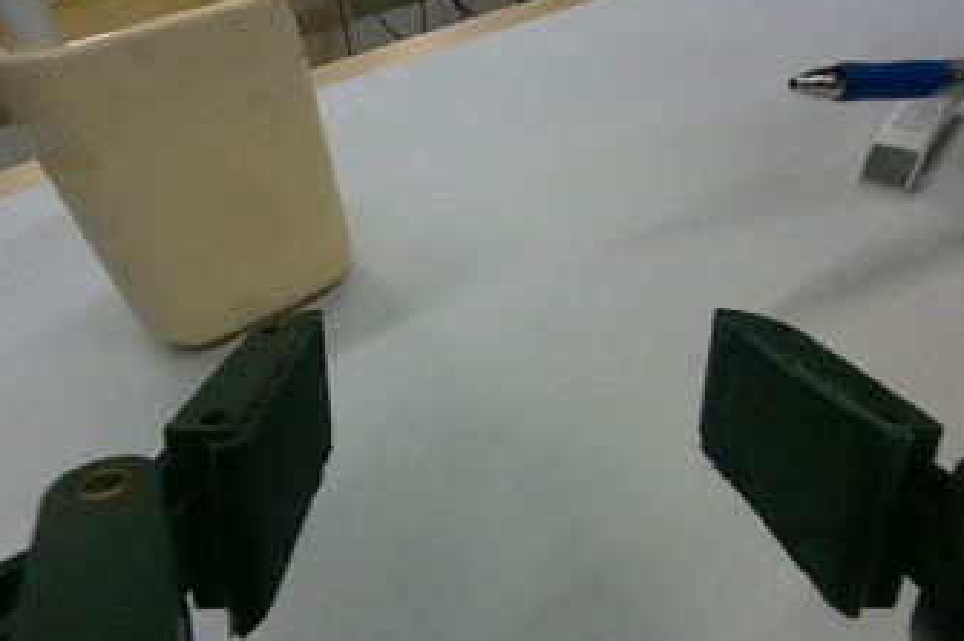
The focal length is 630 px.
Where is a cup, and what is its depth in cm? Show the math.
Pixel: (165, 148)
Opposite edges: (41, 165), (314, 93)
Apparent size = √((314 − 41)² + (165 − 93)²) = 282 px
Physical size ≈ 8.1 cm
Distance from the camera = focal length × physical size / apparent size = 630 × 8.1 / 282 = 18.1 cm
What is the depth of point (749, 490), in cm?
9.1
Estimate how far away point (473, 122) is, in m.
0.355
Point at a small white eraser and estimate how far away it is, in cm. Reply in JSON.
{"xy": [910, 142], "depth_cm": 25.6}
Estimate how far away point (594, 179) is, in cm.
29.6
